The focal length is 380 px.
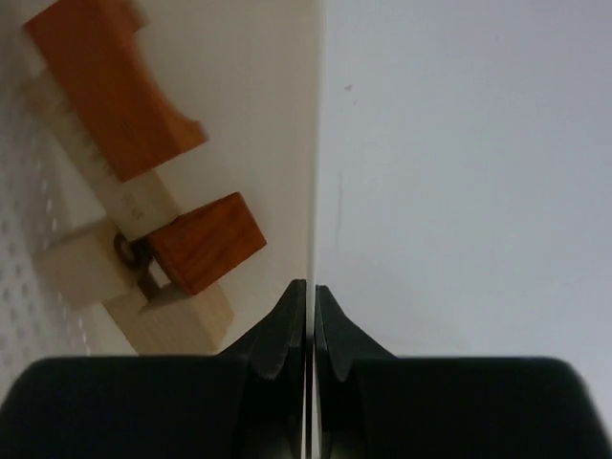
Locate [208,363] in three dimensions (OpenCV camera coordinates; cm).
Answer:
(-0.9, 1.1, 3.3)

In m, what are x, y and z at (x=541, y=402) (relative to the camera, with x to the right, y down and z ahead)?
(0.019, 0.014, 0.031)

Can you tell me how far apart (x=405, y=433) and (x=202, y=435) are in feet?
0.052

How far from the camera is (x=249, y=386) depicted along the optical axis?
0.038m

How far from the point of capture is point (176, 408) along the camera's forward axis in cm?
3.0

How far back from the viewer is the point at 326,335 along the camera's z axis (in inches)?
3.46

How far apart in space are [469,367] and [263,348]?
0.055 meters

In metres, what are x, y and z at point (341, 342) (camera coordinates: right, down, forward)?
(0.006, 0.024, 0.083)

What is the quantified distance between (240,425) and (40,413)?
0.016 metres

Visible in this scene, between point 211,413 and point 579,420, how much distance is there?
3.0cm

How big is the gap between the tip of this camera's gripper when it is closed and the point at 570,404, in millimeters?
121

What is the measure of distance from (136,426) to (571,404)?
0.116ft

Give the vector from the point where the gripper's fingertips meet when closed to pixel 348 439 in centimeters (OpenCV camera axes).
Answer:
(0.6, -0.3, -11.5)

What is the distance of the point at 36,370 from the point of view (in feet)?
0.108

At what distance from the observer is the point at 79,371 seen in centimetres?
3.2

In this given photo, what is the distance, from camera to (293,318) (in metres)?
0.100

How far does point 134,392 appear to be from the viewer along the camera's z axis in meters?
0.031

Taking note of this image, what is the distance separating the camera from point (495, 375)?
3.2 cm

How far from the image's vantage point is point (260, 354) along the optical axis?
0.249 feet
